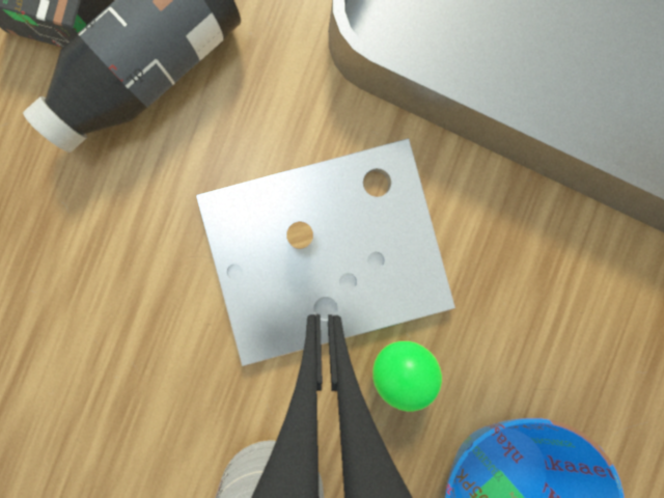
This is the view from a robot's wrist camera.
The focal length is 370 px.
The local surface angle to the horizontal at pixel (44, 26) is 90°.
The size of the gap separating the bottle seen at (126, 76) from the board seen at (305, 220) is 5.9 centimeters.
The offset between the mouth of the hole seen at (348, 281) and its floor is 0.5 centimeters.
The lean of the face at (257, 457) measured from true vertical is 0°.
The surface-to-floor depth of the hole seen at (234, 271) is 0.3 centimeters.
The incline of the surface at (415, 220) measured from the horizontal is 0°.
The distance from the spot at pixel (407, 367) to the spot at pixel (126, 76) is 22.3 centimeters.
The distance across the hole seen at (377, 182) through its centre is 1.8 centimeters.
